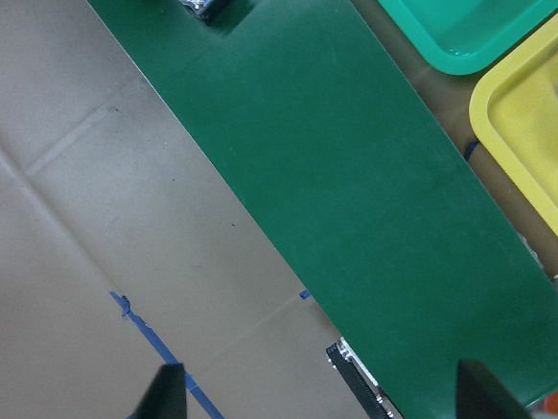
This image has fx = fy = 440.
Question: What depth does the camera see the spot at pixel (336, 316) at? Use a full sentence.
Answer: Along the camera's viewing axis, the spot at pixel (336, 316) is 13.2 inches out.

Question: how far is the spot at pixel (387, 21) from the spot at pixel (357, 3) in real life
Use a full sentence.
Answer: The estimated distance from the spot at pixel (387, 21) to the spot at pixel (357, 3) is 1.2 inches.

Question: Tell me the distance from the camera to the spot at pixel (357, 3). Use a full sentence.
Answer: In this image, the depth of the spot at pixel (357, 3) is roughly 14.8 inches.

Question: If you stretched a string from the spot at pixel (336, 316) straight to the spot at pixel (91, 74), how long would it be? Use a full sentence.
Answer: A string stretched from the spot at pixel (336, 316) to the spot at pixel (91, 74) would measure 11.7 inches.

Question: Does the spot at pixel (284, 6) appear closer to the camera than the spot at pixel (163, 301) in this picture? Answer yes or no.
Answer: Yes

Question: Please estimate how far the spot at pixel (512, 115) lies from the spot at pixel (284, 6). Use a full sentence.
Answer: A straight line from the spot at pixel (512, 115) to the spot at pixel (284, 6) would be 8.5 inches long.

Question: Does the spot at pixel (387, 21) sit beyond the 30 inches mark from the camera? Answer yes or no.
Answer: No

